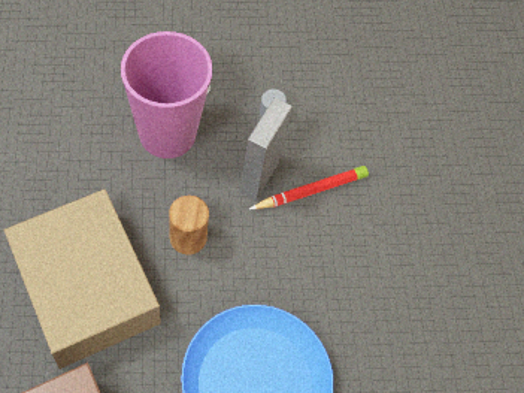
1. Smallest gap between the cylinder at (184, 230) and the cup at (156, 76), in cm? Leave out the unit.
5.3
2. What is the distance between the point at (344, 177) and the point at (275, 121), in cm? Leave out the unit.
10.1
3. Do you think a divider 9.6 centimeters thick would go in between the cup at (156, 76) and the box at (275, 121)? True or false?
False
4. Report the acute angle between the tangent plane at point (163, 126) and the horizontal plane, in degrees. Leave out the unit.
84
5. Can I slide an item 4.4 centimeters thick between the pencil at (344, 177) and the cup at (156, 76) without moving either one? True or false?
True
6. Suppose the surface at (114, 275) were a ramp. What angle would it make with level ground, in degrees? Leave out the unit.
0
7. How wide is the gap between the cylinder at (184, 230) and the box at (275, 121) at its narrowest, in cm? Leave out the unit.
4.3
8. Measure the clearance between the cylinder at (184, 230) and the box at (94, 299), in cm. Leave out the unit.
3.3
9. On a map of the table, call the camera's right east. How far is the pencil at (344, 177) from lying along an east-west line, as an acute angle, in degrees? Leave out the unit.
22
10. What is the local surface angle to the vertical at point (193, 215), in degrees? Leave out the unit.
90
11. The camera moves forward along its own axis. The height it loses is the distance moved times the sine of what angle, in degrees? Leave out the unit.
63
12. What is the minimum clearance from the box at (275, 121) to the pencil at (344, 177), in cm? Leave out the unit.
0.4
